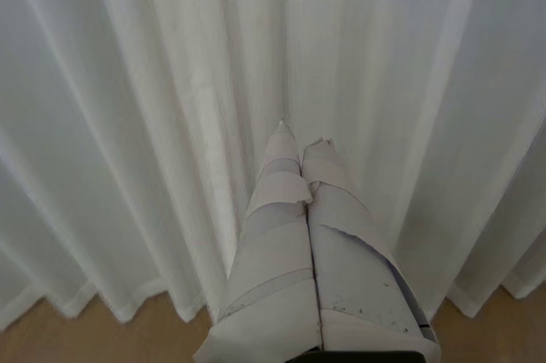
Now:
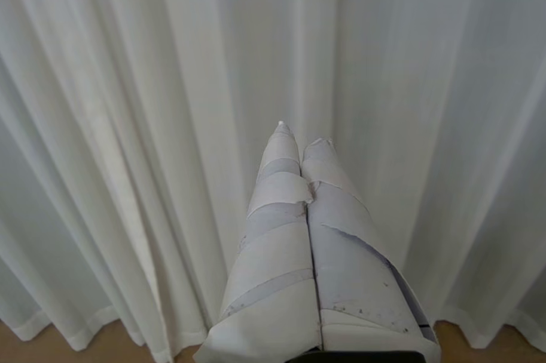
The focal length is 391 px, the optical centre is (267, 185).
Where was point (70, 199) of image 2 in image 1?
[142, 174]
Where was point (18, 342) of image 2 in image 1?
[63, 318]
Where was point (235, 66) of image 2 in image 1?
[338, 29]
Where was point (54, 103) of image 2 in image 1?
[139, 73]
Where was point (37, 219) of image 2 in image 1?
[95, 195]
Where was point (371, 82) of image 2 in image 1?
[468, 43]
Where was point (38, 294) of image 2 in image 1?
[91, 270]
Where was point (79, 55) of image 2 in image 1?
[172, 19]
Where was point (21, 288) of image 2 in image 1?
[69, 265]
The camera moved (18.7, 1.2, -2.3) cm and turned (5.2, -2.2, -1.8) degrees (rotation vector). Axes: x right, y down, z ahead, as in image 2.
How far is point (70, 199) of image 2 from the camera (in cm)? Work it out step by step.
Same point in image 1: (142, 174)
Lens distortion: small
Corrected for the turn = (142, 174) rotated by (-5.2, 2.2, 1.8) degrees = (158, 206)
Shift in x = 158 − 70 = 88 px
Pixels from centre = 158 − 267 = -109 px
Depth = (focal length × move right − pixels from centre × move ahead) / shift = (391 × 18.7 − (-109) × (-2.3)) / 88 = (7311.7 − 250.7) / 88 = 7061 / 88 = 80.2 cm
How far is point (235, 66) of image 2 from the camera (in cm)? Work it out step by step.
Same point in image 1: (338, 29)
Lens distortion: small
Corrected for the turn = (338, 29) rotated by (-5.2, 2.2, 1.8) degrees = (355, 70)
Shift in x = 355 − 235 = 120 px
Pixels from centre = 355 − 267 = 88 px
Depth = (focal length × move right − pixels from centre × move ahead) / shift = (391 × 18.7 − 88 × (-2.3)) / 120 = (7311.7 − (-202.4)) / 120 = 7514.1 / 120 = 62.6 cm
